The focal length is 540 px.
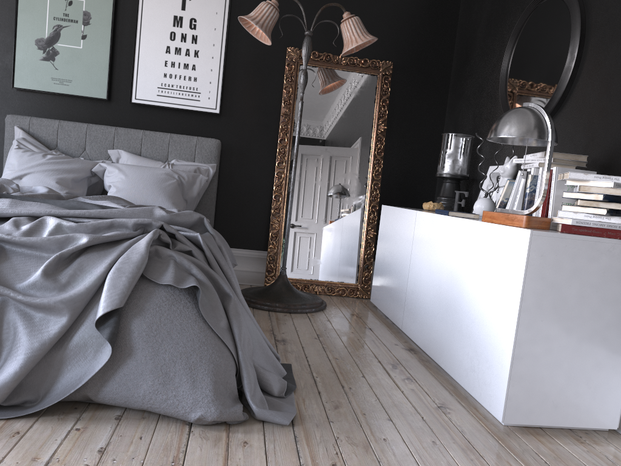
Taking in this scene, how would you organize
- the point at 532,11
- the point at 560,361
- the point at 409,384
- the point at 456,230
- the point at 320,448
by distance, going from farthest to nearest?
the point at 532,11, the point at 456,230, the point at 409,384, the point at 560,361, the point at 320,448

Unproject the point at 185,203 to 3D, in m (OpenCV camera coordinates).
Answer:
(-1.02, -0.33, 4.36)

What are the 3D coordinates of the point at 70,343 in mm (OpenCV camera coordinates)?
(-930, 385, 2086)

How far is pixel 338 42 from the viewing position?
4914mm

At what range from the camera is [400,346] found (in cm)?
351

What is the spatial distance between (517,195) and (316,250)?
2253 millimetres

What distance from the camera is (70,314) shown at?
6.79 feet

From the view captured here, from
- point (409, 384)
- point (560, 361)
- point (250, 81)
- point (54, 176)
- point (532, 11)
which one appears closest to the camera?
point (560, 361)

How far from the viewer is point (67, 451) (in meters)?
1.79

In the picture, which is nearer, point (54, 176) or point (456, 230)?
point (456, 230)

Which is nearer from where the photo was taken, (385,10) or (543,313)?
(543,313)

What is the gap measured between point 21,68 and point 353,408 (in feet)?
13.3

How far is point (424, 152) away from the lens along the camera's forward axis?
5.13 meters

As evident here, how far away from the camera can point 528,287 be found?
7.43 feet

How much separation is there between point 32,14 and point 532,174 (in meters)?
4.20

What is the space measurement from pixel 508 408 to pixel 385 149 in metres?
3.20

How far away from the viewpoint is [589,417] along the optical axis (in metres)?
2.37

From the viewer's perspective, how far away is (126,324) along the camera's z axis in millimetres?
2123

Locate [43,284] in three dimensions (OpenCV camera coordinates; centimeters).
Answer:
(-105, 16, 212)

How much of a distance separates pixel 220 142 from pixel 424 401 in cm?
304

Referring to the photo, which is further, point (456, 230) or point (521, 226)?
point (456, 230)

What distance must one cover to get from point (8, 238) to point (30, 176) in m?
2.05

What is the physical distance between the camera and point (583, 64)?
3.06 meters
